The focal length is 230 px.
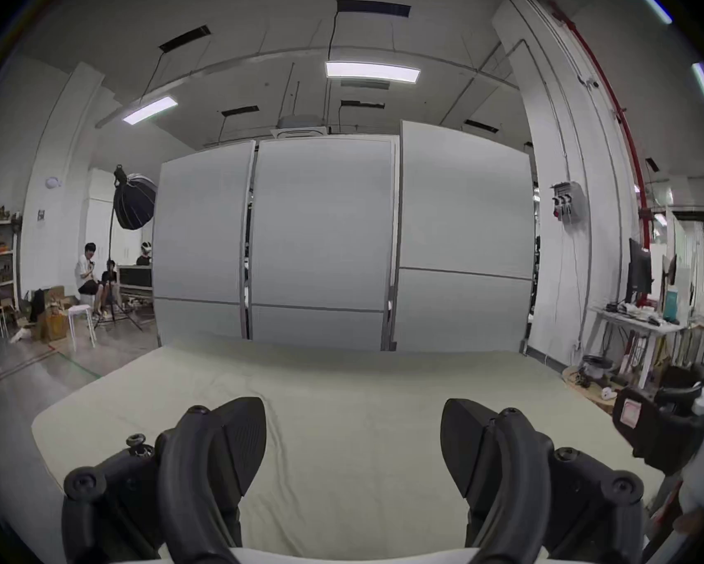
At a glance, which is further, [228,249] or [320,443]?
[228,249]

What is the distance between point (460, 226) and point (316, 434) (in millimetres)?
1541

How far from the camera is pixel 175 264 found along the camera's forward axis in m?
1.546

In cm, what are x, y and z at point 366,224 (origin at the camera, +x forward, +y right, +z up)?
(153.9, 9.3, 38.7)

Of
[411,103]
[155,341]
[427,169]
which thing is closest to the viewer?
[427,169]

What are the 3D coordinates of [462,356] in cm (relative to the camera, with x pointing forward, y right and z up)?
(112.0, 59.5, -39.0)

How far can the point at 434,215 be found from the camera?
59.62 inches

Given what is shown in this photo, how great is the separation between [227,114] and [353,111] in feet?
12.020

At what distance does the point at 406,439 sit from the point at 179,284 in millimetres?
1903

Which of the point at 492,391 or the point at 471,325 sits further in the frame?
the point at 471,325

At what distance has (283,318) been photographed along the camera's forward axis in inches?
62.60

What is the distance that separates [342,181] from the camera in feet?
4.956

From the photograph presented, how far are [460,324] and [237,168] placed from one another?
2011mm

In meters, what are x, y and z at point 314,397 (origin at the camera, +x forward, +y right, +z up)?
(0.723, -0.130, -0.391)

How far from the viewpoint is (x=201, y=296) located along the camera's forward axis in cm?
156.7

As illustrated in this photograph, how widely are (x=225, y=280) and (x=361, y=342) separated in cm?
108.2

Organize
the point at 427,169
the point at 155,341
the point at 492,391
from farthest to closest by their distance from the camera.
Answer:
the point at 155,341, the point at 427,169, the point at 492,391

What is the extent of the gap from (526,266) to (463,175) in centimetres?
88.3

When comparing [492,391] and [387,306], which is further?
[387,306]

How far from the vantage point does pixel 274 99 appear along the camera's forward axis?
15.769 ft

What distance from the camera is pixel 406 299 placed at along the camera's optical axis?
1.559 m

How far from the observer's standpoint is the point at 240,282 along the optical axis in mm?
1560

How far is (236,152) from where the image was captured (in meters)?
1.467
